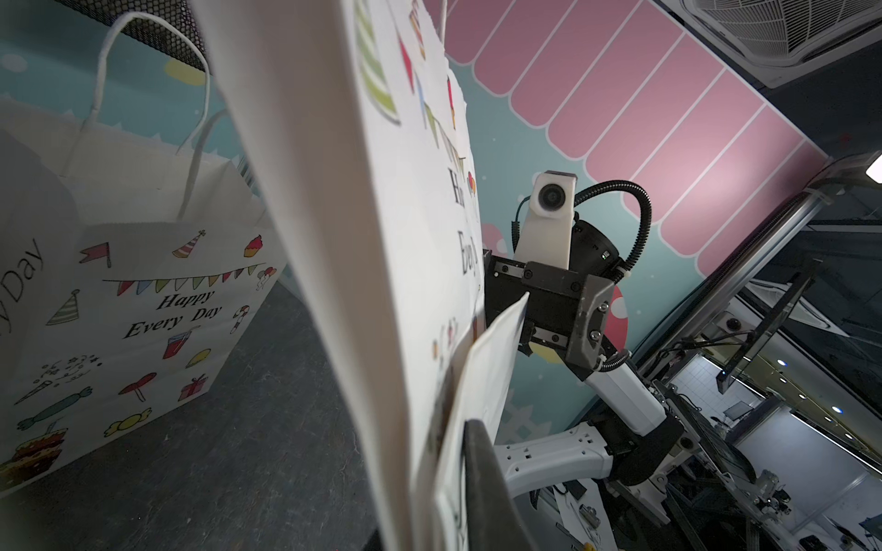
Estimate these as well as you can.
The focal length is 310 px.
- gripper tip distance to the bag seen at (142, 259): 27.4 cm.
